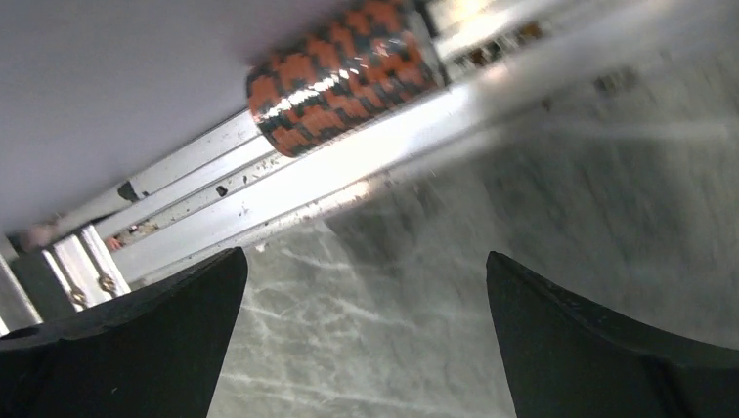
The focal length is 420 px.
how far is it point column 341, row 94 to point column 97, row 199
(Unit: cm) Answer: 21.3cm
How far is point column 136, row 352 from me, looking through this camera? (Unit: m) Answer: 0.085m
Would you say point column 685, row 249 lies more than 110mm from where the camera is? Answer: Yes
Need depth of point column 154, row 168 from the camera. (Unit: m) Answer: 0.247m
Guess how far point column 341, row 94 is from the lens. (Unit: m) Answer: 0.149m
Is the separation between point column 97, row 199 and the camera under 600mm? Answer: Yes
